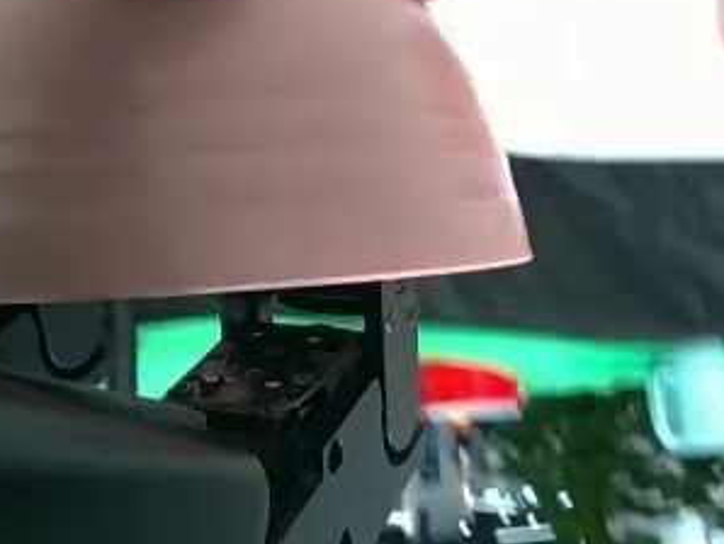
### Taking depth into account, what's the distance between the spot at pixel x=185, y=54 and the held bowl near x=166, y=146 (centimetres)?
about 1.2 cm

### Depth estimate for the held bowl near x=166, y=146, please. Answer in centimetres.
about 10.5 cm

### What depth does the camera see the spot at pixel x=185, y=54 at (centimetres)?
about 10.9 cm

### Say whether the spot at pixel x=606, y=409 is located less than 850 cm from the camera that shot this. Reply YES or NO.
YES

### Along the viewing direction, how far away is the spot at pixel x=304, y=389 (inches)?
about 5.1 in

